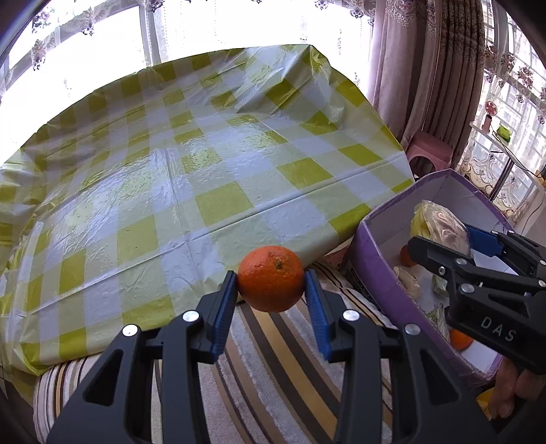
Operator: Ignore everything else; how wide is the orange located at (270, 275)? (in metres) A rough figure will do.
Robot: 0.04
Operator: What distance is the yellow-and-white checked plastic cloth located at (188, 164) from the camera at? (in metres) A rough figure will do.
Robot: 0.30
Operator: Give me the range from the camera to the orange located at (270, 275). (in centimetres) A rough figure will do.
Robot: 11
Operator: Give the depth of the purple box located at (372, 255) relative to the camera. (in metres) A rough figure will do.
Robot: 0.19
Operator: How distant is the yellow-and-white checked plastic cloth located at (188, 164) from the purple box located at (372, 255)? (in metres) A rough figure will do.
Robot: 0.28
